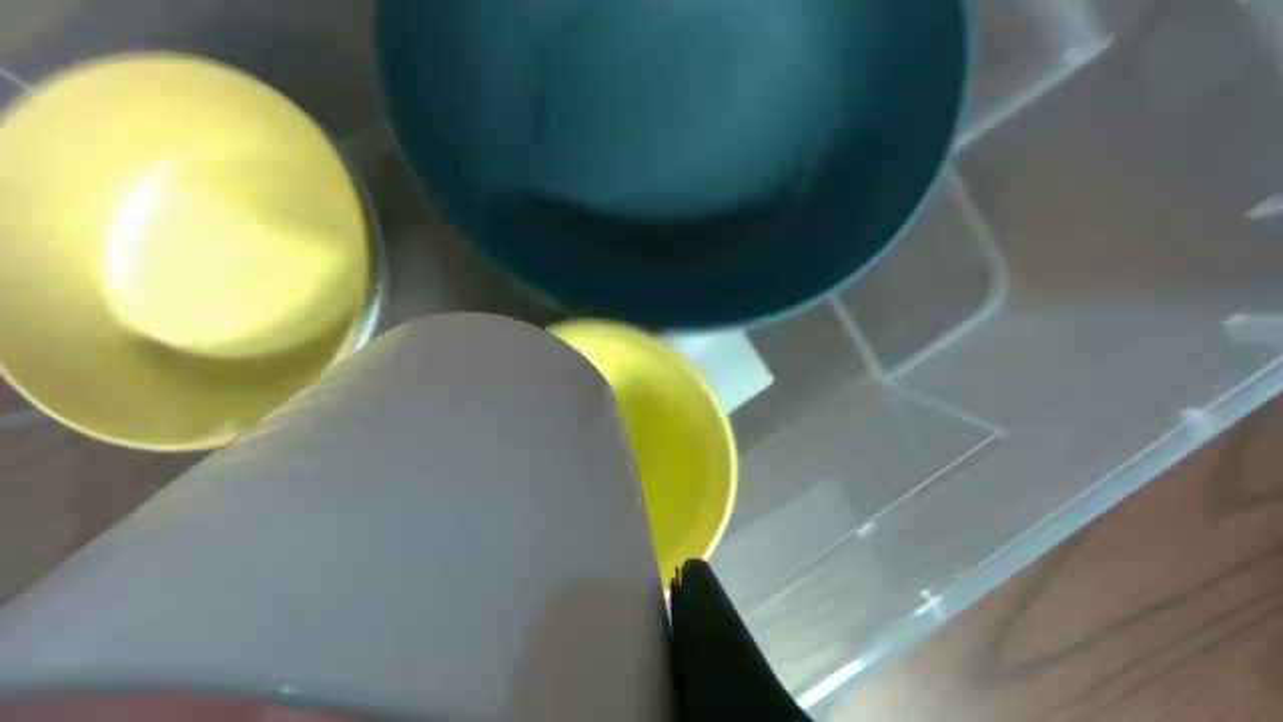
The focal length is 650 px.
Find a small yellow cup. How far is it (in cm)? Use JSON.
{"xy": [682, 452], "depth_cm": 16.8}
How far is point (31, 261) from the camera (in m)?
0.207
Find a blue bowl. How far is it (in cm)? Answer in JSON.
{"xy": [662, 141], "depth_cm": 24.5}
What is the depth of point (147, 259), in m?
0.227
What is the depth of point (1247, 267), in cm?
30.4
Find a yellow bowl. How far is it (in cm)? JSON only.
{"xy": [171, 241], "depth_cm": 22.9}
